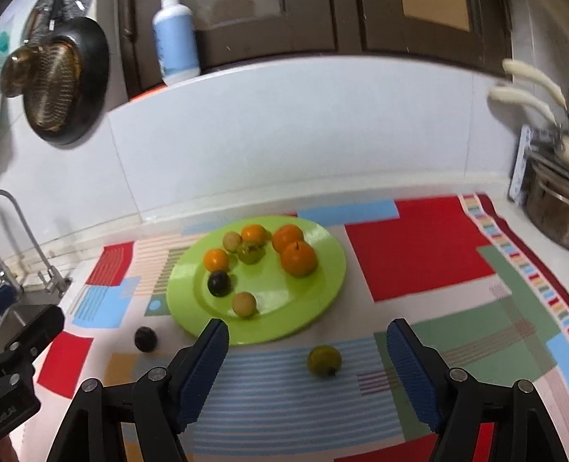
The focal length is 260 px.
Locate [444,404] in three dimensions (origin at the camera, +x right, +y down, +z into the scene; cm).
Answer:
(4.5, 4.9, 5.1)

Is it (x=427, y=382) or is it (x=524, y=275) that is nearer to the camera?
(x=427, y=382)

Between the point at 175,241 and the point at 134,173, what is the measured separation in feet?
0.438

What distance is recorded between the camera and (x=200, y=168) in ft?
1.219

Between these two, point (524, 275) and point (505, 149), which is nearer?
point (524, 275)

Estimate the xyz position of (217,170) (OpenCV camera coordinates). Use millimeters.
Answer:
(-102, -93, 374)

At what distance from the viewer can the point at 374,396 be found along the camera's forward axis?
16.5 centimetres

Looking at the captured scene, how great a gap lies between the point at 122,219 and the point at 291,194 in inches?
12.21

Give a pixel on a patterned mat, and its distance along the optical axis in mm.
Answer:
(421, 248), 304 mm

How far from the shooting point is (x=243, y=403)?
0.178m

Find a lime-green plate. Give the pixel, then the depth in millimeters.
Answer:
(329, 281), 262 millimeters

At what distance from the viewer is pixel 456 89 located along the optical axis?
0.979ft

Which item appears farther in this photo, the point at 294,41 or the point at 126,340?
the point at 294,41

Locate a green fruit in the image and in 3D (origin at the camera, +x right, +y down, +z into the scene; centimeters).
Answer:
[324,360], at (3.0, 10.1, 18.3)

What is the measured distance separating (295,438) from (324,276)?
17.0 centimetres

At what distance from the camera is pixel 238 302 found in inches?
9.69

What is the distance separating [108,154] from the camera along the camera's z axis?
341 millimetres

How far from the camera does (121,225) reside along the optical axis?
1.341ft

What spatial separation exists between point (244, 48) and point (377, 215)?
0.341 metres

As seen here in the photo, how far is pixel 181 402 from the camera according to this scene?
60 mm
